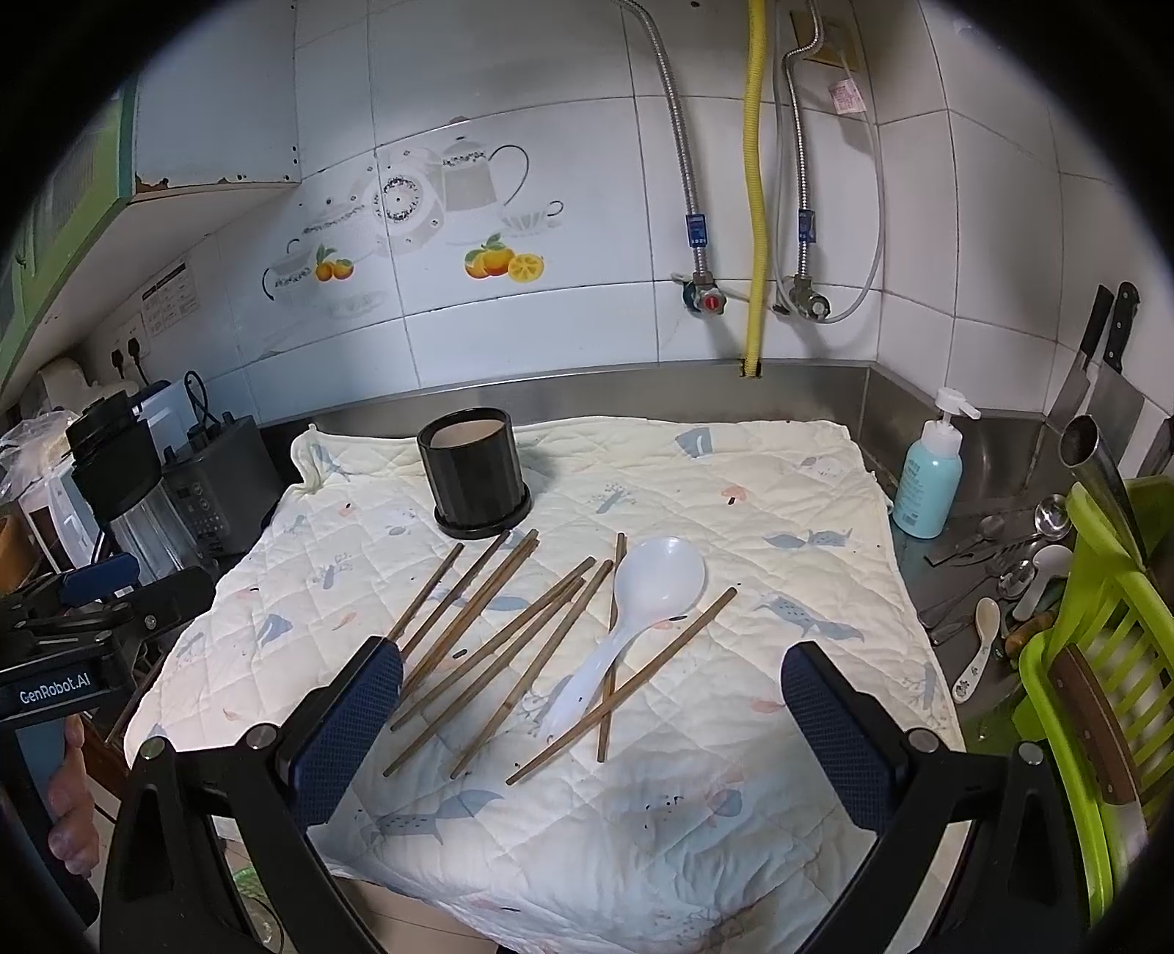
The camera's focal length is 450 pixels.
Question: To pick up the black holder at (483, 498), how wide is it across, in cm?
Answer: 9.8 cm

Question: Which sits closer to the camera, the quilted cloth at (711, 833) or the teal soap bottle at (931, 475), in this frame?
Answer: the quilted cloth

